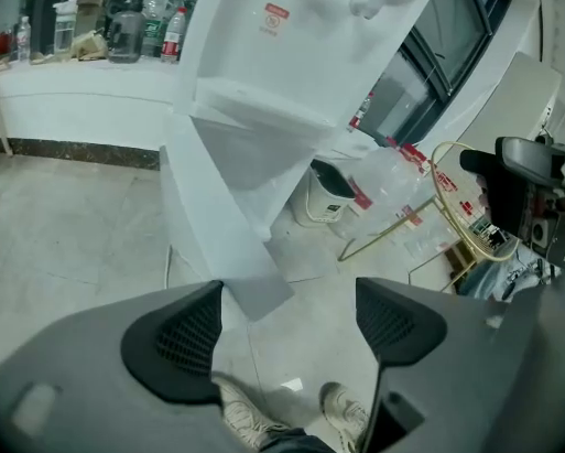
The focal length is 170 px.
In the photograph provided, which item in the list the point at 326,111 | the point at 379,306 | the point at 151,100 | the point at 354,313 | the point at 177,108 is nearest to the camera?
the point at 379,306

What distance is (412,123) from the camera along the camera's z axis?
1.097 metres

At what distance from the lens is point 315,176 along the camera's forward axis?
61.3cm

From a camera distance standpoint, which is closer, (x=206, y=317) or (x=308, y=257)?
(x=206, y=317)

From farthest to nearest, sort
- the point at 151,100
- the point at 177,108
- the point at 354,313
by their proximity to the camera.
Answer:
the point at 354,313
the point at 151,100
the point at 177,108

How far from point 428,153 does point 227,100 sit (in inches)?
58.49

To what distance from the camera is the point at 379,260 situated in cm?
84.3

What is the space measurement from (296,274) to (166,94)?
75.1 cm

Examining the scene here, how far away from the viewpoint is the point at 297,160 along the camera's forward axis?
1.258ft

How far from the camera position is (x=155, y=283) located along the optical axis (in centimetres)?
39.2

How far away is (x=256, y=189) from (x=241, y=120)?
1.023 ft

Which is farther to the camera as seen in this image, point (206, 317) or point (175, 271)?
point (175, 271)

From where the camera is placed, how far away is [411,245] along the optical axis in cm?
102.5

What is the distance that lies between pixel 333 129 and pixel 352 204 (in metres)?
0.493

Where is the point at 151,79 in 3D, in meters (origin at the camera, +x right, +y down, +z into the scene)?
(-0.404, -0.421, 0.304)

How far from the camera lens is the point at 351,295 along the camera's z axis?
2.100 ft

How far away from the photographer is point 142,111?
371mm

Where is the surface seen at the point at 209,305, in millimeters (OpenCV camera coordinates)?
(-36, 41, 78)

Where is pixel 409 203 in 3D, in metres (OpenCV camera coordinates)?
(0.760, -0.117, 0.847)

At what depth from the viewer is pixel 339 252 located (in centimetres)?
75.4

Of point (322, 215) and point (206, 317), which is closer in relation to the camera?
point (206, 317)

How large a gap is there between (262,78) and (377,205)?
2.145 ft

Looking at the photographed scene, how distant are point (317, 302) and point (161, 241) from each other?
21.68 inches
